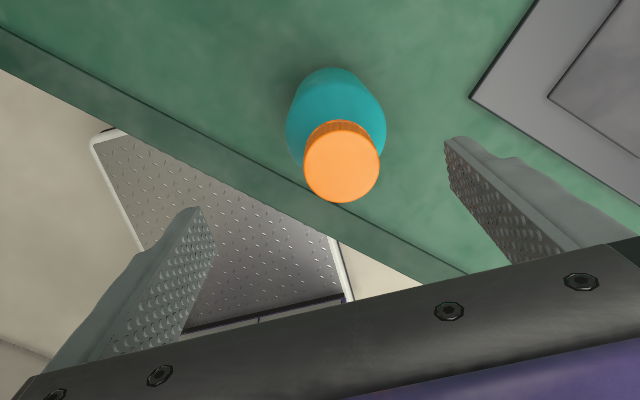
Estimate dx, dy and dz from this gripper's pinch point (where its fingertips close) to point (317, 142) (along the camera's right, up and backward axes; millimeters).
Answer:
(-3, 24, 10)

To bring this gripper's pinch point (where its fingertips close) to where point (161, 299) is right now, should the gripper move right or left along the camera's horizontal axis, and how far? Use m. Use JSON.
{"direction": "left", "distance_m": 0.054}

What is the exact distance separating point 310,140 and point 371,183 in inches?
1.31

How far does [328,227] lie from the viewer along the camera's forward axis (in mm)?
365

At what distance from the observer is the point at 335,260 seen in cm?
111.0

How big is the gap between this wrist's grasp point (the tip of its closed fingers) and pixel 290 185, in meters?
0.167

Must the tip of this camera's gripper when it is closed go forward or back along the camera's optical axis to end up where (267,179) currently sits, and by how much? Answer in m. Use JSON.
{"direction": "forward", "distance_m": 0.162}

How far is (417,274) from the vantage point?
0.384 m

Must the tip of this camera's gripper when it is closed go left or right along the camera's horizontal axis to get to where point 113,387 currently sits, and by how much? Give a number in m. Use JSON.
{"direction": "left", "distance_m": 0.038}

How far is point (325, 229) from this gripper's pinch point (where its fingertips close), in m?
0.182

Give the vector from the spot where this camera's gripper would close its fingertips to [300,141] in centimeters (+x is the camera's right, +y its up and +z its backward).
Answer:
(-1.3, 3.0, -3.3)

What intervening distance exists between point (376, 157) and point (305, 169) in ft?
0.103

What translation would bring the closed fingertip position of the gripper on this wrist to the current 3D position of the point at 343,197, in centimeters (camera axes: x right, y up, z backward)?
(0.8, 0.0, 0.0)

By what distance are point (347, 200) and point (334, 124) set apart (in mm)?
35

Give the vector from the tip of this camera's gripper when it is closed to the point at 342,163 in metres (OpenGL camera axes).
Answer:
(0.008, 0.015, 0.006)

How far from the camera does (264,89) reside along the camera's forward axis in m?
0.325

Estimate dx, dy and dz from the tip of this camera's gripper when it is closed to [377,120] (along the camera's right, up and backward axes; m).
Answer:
(0.029, 0.042, -0.039)

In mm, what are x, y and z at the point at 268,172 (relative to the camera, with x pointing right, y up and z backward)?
(-43, 23, -346)

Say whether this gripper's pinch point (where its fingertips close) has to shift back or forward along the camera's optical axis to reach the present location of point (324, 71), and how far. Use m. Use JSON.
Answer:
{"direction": "forward", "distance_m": 0.103}

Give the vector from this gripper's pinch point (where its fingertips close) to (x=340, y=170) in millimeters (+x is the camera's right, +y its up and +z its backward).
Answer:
(7, 12, 5)
